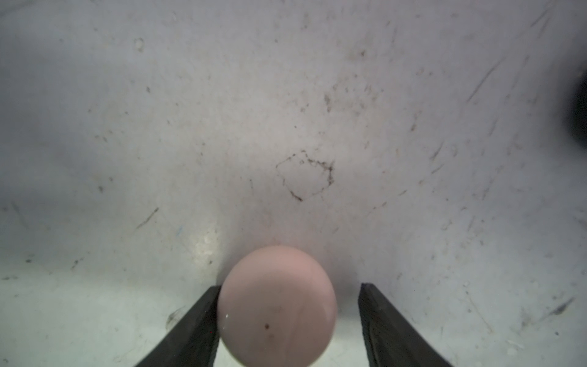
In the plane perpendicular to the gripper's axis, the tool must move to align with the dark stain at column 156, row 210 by 0.06 m left and 0.04 m up.
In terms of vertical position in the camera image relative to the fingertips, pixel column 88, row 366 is further down.
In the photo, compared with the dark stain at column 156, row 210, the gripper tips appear lower.
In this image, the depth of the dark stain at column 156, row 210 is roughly 0.09 m.
